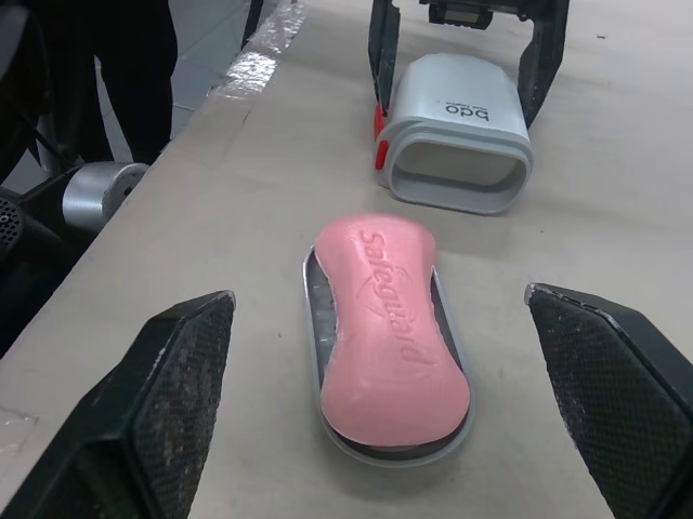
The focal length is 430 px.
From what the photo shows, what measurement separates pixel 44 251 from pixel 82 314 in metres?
0.160

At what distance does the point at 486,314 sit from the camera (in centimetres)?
17.5

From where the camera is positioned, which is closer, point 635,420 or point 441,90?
point 635,420

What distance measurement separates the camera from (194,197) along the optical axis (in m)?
0.199

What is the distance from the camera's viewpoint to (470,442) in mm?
144

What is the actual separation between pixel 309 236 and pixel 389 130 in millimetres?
60

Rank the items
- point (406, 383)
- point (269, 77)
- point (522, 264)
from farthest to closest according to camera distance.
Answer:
point (269, 77) → point (522, 264) → point (406, 383)

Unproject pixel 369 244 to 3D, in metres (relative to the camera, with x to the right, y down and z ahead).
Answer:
(0.008, -0.006, 0.156)

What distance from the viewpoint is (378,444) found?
0.128 m

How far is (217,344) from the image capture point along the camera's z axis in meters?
0.087

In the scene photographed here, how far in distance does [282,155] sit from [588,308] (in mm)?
176

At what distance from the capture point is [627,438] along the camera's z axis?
0.067 metres

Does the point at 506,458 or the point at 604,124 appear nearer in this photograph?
the point at 506,458

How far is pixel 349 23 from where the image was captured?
312mm

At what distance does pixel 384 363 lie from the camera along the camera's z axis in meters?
0.131

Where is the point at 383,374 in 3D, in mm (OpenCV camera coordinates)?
(11, 35, 129)

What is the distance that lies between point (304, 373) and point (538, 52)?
19.2 centimetres

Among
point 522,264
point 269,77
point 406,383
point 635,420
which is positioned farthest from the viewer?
point 269,77

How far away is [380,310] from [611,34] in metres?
0.353

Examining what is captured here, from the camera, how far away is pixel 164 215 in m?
0.191

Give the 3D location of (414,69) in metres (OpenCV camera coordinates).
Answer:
(0.034, -0.098, 0.218)

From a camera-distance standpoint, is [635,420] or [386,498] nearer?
[635,420]

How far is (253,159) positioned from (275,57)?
0.099m
